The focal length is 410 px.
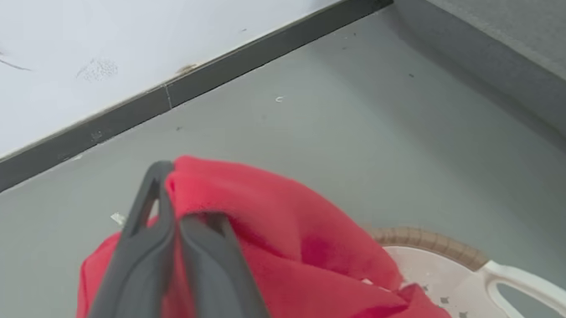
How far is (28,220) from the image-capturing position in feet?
1.42

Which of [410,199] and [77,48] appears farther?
[410,199]

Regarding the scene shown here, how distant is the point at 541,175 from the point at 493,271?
0.29 m

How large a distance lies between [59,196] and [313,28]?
15.96 inches

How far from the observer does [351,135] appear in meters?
0.52

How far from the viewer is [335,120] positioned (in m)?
0.53

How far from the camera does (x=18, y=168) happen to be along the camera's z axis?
0.45 metres

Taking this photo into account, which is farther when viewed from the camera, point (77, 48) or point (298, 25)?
point (298, 25)

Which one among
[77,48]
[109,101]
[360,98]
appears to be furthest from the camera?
[360,98]

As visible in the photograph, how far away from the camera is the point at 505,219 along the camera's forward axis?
460 millimetres

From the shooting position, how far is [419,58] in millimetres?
591

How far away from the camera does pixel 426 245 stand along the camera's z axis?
0.26 metres

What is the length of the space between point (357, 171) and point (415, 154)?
0.221ft

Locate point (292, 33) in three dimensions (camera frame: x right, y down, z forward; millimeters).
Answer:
(14, -172, 572)

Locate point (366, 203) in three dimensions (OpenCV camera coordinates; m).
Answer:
(0.083, 0.045, 0.463)

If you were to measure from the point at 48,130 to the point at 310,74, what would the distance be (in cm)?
34.5

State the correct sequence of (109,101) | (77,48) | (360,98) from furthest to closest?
(360,98) > (109,101) > (77,48)

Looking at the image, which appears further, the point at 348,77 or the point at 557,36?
the point at 348,77

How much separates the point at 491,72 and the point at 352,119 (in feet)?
0.49

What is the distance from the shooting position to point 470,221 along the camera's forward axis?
45.7cm

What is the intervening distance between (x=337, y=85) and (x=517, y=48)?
0.20 metres

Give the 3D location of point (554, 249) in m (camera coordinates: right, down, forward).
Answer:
(0.244, 0.081, 0.445)

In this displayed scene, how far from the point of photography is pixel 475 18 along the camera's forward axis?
1.449 feet
